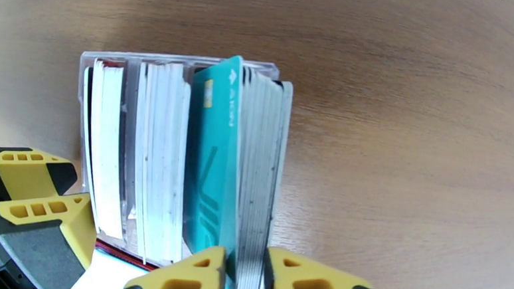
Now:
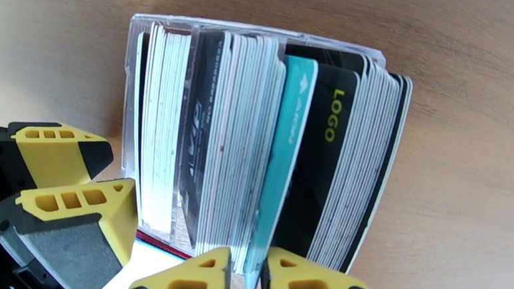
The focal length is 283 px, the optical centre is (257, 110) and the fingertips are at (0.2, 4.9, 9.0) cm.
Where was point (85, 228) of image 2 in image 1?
[49, 231]
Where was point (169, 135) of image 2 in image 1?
[111, 152]
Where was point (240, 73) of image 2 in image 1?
[154, 95]
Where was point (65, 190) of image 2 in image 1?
[34, 201]
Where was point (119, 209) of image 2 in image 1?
[78, 217]
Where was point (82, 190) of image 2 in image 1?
[47, 201]
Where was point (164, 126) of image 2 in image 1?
[107, 145]
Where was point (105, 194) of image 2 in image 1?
[66, 205]
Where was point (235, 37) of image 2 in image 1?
[148, 66]
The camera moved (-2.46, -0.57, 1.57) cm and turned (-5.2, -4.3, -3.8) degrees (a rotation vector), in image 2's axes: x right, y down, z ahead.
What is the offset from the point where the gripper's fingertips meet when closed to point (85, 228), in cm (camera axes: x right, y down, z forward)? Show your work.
In image 1: (49, 231)
Lens distortion: too large to triangulate
Depth ≈ 8.6 cm
Right of the camera ≈ -6.7 cm
Down from the camera ≈ 4.6 cm
From the fingertips = (right, down, depth) − fingertips = (-6.7, 4.6, 8.6) − (0.2, 4.9, 9.0) = (-6.9, -0.3, -0.4) cm
Would closing now pinch that exact spot? no
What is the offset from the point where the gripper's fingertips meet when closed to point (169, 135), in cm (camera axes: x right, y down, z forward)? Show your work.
In image 1: (111, 152)
Lens distortion: too large to triangulate
Depth ≈ 10.4 cm
Right of the camera ≈ -3.4 cm
Down from the camera ≈ 1.0 cm
From the fingertips = (right, down, depth) − fingertips = (-3.4, 1.0, 10.4) − (0.2, 4.9, 9.0) = (-3.6, -3.9, 1.4) cm
Would closing now pinch that exact spot? no
